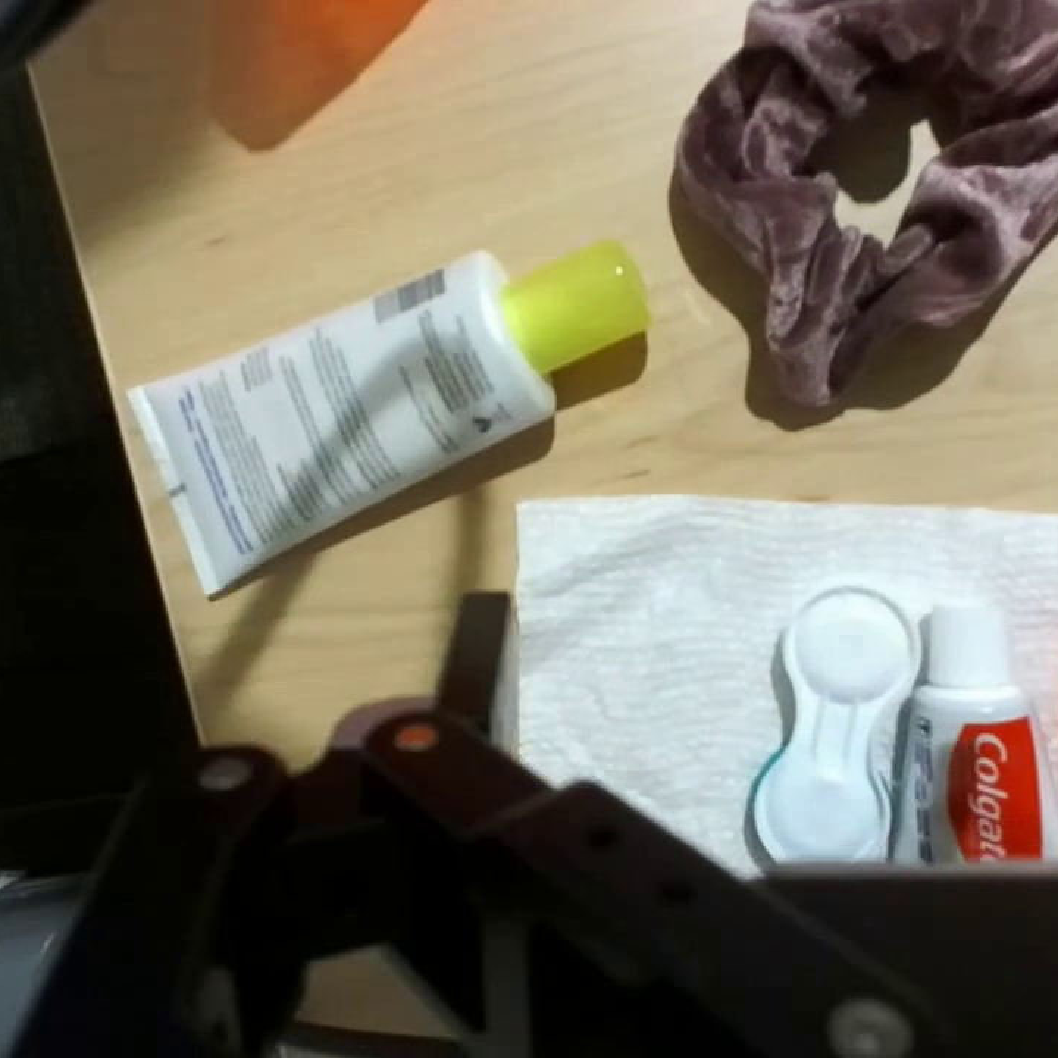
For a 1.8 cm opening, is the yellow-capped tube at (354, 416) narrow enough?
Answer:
no
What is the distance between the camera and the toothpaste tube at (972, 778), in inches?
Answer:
9.1 in
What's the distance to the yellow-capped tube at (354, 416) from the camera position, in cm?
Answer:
24.0 cm
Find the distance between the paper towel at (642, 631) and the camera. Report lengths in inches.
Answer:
10.0 in
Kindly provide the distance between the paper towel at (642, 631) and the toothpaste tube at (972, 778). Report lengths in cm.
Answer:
7.9 cm
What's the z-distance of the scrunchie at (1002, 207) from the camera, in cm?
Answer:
22.1 cm
